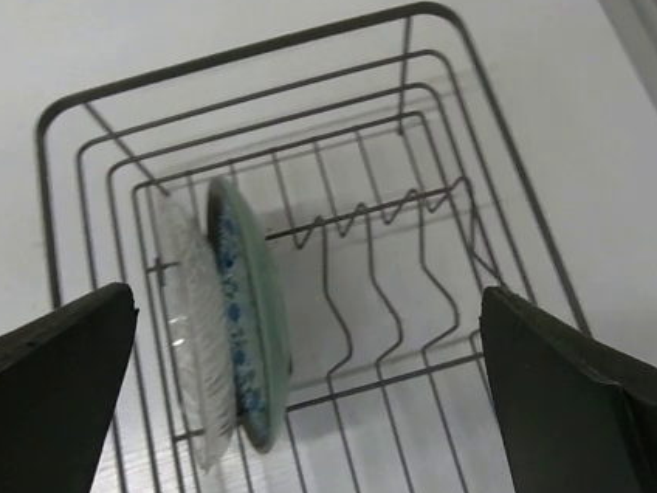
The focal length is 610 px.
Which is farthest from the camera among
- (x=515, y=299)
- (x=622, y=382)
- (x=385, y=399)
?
(x=385, y=399)

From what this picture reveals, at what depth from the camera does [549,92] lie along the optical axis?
44.0 cm

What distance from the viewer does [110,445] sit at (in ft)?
1.294

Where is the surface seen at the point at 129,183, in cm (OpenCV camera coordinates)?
(-14.6, -4.6, 44.4)

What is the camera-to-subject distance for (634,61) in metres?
0.451

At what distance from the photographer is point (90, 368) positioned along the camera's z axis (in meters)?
0.124

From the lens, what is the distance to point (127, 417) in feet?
1.308

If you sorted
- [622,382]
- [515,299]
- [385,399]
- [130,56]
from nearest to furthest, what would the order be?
[622,382] < [515,299] < [385,399] < [130,56]

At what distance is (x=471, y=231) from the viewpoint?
0.412m

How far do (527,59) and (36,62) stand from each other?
38.5cm

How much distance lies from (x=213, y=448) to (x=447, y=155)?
0.816 feet

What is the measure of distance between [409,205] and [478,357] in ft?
0.368

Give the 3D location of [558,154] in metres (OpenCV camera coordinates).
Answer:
(0.162, -0.065, 0.426)

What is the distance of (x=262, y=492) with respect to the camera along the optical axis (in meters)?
0.379

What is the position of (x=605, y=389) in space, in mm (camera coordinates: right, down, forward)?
(38, 20, 84)

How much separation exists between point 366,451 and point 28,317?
248mm

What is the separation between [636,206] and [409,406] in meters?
0.205

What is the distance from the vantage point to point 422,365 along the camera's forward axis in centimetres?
39.2

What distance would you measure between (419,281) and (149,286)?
0.184 meters

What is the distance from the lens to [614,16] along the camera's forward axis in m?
0.466

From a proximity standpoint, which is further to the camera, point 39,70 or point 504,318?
point 39,70

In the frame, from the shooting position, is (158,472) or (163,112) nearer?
(158,472)

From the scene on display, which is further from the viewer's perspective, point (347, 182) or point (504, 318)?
point (347, 182)
